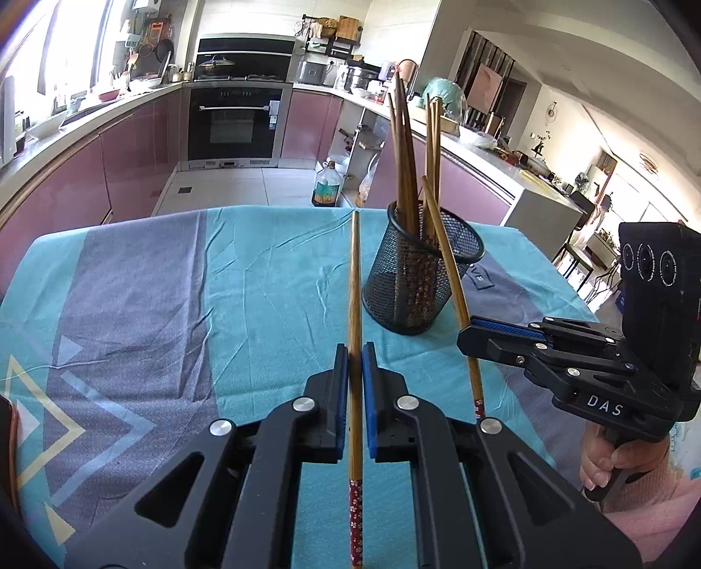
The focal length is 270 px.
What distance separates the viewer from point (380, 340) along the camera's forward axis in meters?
0.232

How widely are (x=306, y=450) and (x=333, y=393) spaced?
23 mm

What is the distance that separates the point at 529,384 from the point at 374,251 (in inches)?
9.42

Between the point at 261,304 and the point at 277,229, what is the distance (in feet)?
0.370

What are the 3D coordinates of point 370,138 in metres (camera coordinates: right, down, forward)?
(0.107, -0.901, 1.514)

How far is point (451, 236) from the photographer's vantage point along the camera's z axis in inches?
9.72

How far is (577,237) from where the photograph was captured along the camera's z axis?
3090 millimetres

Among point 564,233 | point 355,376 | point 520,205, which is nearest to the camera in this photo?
point 355,376

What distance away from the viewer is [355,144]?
62.64 inches

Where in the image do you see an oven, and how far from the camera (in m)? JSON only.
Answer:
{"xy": [237, 123], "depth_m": 1.734}

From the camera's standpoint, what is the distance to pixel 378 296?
0.239 metres

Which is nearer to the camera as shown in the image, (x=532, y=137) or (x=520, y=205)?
(x=520, y=205)

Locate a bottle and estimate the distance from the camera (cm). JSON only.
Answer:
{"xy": [327, 188], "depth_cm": 170.8}

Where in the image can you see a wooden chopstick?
[354,280]

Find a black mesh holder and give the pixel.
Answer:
[421, 280]

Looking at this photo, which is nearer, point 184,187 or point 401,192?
point 401,192

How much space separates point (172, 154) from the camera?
1577mm

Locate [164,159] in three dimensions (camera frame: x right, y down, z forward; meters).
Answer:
(-1.324, -0.863, 1.405)

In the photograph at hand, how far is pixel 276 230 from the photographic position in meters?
0.301

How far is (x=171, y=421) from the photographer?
13.1cm

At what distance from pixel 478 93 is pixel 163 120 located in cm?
351.0
